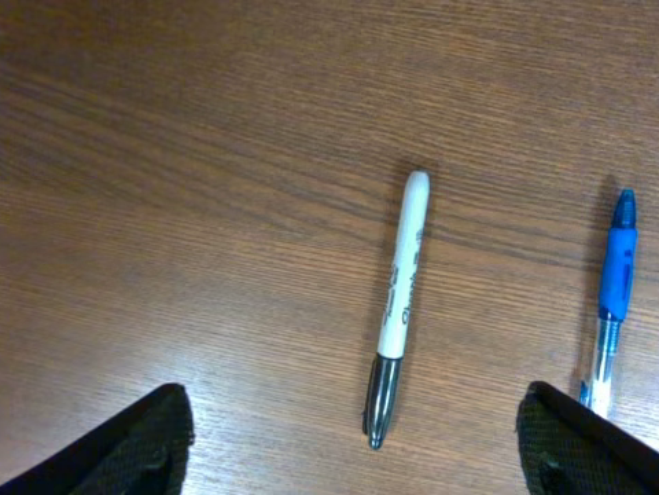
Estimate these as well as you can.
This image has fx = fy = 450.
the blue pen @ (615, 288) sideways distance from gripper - Right by 0.111 m
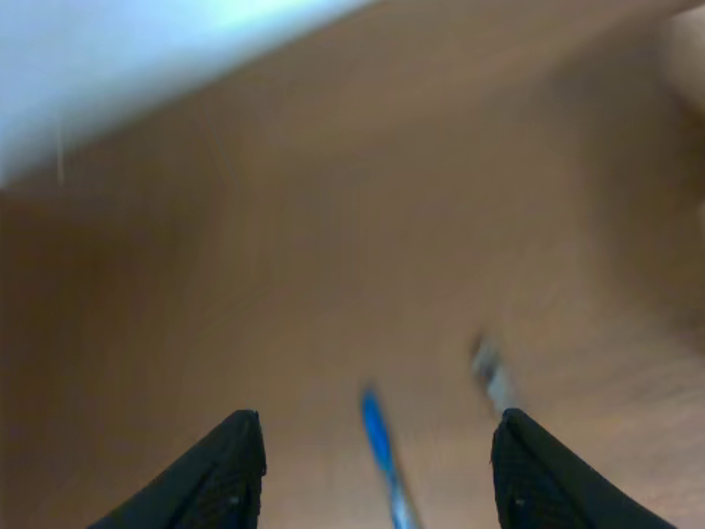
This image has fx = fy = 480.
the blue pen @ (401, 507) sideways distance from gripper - Right by 0.012 m
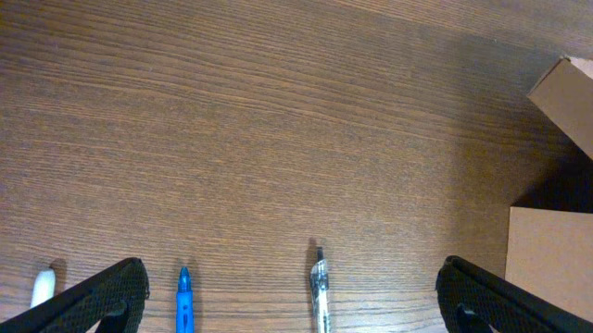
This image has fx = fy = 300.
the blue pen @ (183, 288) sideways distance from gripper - Left by 0.081 m
